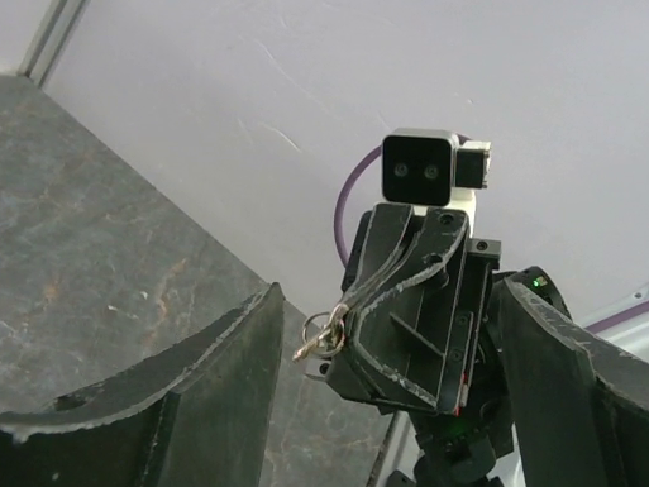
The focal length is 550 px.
what depth is the spot at <129, 175> at
[A] 0.795 m [B] 0.382 m [C] 1.655 m
Answer: A
I'm wondering how far the spot at <420, 268> is from the spot at <383, 462>.
[A] 1.000 m [B] 4.530 m [C] 0.469 m [D] 2.128 m
Answer: C
Given the spot at <389, 167> and the spot at <316, 233>, return the one farther from the camera.
[A] the spot at <316, 233> [B] the spot at <389, 167>
Answer: A
Work out which of the spot at <420, 268> and the spot at <383, 462> is closer to the camera.
[A] the spot at <383, 462> [B] the spot at <420, 268>
Answer: B
Camera-to-spot at <282, 383> range?
[A] 0.313 m [B] 0.648 m [C] 0.450 m
Answer: B
how far away is the spot at <604, 467> from the camera in this shot
[A] 0.042 m [B] 0.071 m [C] 0.025 m
Answer: B
